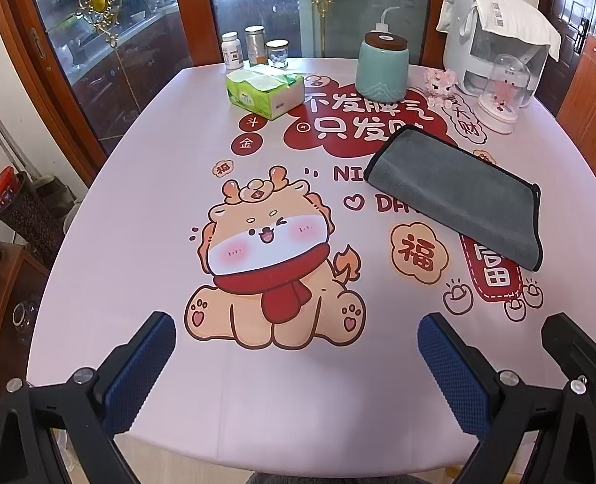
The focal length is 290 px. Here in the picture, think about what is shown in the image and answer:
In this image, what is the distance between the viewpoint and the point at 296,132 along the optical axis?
49.2cm

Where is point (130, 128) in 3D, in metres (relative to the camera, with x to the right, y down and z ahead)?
(-0.387, -0.259, 0.553)

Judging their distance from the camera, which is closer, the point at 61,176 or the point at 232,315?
the point at 232,315

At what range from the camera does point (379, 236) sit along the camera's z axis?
368 millimetres

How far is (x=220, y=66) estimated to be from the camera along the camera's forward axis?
2.264 ft

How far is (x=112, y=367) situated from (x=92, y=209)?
48.4 cm

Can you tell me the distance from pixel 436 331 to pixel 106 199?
530 mm

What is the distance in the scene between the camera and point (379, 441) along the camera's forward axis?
0.24 metres

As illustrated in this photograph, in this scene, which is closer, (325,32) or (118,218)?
(118,218)

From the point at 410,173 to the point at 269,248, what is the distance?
0.24 metres

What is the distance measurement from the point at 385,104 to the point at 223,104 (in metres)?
0.35

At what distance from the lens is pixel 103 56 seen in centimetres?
71.6

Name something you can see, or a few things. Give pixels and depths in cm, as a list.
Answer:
- worktop (116, 244): 38.1 cm
- cartoon dragon (270, 262): 35.4 cm
- white appliance (495, 39): 41.1 cm

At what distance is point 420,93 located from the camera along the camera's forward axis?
0.57 m

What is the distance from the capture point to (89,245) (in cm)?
38.3

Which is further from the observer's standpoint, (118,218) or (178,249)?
(118,218)

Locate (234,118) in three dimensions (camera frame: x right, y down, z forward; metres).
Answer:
(-0.125, -0.244, 0.529)

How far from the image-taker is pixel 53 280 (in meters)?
0.35
